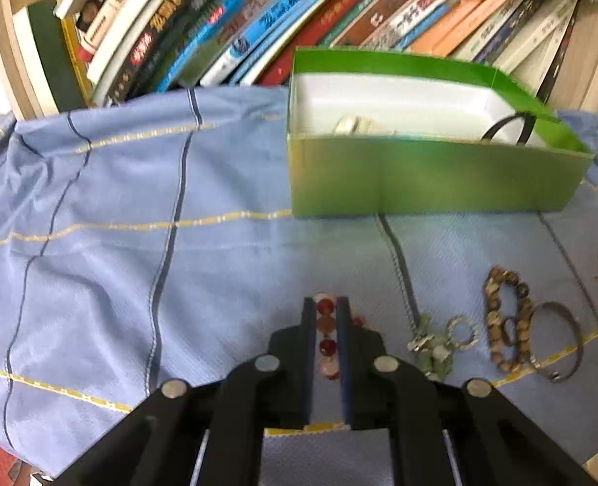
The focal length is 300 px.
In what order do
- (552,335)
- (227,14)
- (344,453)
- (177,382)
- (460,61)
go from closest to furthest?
(177,382) → (344,453) → (552,335) → (227,14) → (460,61)

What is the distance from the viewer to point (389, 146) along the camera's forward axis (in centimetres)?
17.5

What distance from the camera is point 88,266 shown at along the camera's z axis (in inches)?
8.17

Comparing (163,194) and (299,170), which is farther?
(163,194)

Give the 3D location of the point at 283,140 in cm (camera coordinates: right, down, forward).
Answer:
(-1.8, -10.7, 30.2)

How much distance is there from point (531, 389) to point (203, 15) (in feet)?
1.425

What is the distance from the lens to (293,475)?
124mm

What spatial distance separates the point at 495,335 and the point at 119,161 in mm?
396

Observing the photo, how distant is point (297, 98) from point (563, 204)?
32.9 cm

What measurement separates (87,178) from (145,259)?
17.4 centimetres

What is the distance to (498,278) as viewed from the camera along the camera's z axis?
183 millimetres

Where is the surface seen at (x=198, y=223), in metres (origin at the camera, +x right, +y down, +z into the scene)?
(-0.082, -0.015, 0.235)

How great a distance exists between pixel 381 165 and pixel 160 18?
0.257 metres

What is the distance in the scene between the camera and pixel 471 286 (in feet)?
0.611

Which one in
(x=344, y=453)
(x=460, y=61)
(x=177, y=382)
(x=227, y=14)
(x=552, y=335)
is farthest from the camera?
(x=460, y=61)

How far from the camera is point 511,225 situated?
216 millimetres

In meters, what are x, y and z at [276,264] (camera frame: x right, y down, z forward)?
(-0.015, 0.015, 0.207)

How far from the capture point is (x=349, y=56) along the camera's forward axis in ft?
0.983

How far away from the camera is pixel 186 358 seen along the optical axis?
162 millimetres

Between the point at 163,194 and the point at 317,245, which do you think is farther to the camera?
the point at 163,194

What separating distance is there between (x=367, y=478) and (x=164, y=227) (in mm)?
229

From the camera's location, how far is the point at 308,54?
0.299 meters

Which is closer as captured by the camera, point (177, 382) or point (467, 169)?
point (177, 382)
